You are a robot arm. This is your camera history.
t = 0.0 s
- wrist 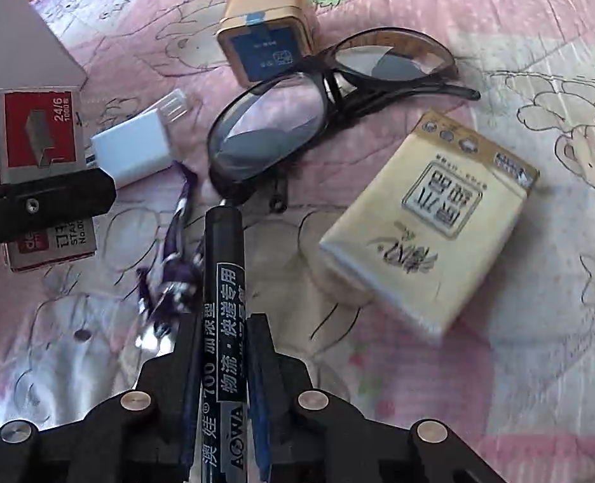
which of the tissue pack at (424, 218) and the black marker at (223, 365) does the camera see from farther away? the tissue pack
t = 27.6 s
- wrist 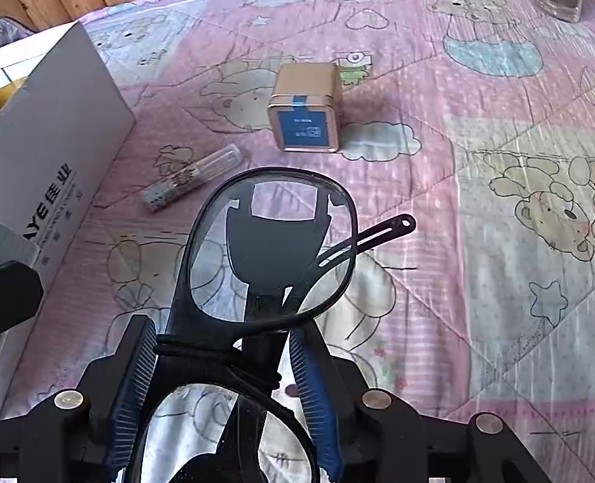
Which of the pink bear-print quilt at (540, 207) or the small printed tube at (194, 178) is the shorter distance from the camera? the pink bear-print quilt
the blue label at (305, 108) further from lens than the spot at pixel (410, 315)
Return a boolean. true
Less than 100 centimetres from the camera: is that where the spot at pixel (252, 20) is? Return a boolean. true
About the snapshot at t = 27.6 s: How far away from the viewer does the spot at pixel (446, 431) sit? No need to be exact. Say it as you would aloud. eight centimetres
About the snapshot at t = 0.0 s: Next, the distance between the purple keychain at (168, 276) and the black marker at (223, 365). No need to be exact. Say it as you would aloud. six centimetres
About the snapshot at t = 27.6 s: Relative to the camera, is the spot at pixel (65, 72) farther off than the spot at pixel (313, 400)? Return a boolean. true
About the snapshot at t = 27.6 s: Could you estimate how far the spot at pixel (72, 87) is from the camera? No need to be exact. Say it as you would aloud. twenty-five centimetres
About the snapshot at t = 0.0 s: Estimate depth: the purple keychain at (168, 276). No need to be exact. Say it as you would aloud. sixteen centimetres
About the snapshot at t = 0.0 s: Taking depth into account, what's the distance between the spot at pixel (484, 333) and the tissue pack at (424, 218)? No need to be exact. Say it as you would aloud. five centimetres
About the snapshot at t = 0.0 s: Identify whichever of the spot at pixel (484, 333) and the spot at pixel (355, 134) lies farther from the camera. the spot at pixel (355, 134)
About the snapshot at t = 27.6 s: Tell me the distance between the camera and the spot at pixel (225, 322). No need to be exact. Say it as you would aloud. ten centimetres
